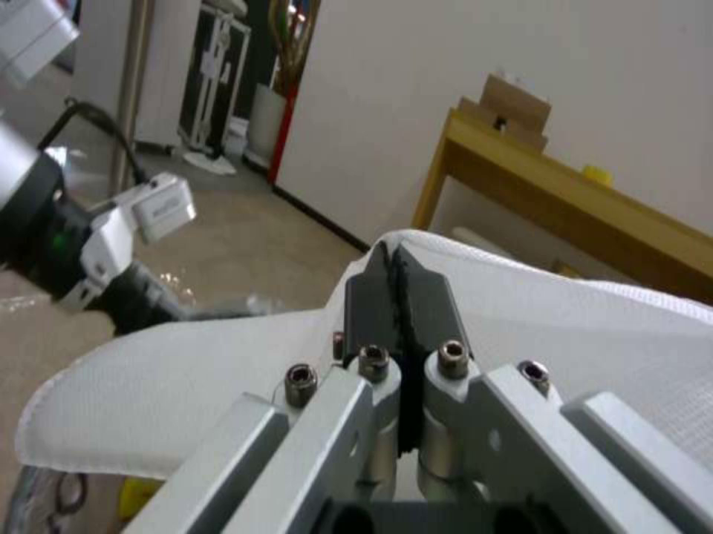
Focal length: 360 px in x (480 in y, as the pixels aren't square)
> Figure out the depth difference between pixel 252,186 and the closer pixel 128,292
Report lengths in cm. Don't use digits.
Two hundred eighteen centimetres.
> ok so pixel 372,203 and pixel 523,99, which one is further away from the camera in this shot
Pixel 372,203.
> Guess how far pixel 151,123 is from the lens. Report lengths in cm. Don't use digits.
Two hundred one centimetres.
